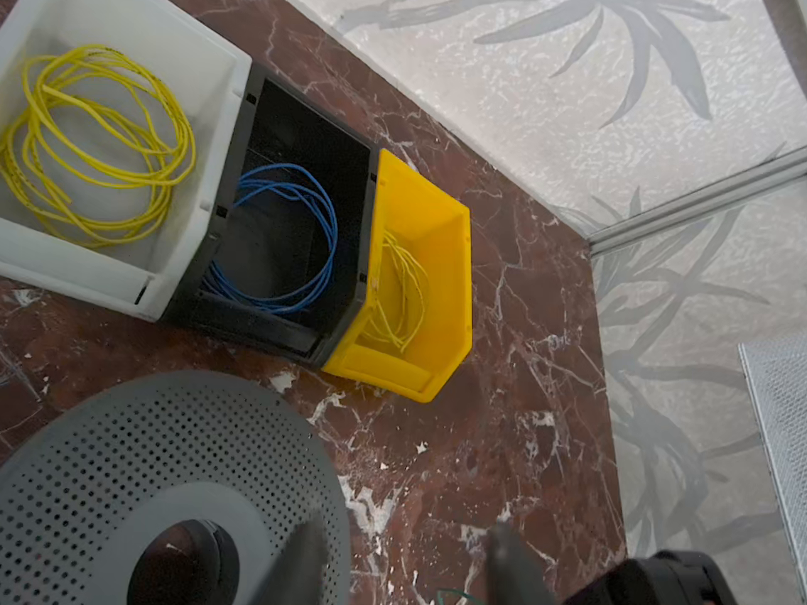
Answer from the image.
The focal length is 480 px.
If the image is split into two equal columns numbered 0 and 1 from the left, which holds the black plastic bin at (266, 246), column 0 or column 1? column 0
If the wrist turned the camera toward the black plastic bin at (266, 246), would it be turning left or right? left
